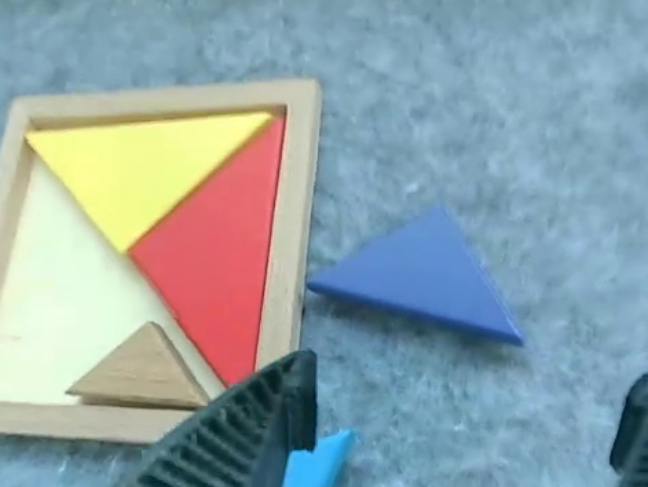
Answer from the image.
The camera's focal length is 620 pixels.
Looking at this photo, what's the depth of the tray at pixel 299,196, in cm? about 19.9 centimetres
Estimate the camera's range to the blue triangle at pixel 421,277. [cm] about 17.8 centimetres
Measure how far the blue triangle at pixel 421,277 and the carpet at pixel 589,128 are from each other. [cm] about 7.2 centimetres
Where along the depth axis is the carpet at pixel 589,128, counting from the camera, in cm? about 19.0 centimetres
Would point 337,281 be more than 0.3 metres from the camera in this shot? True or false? false
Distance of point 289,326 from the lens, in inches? about 7.3 inches
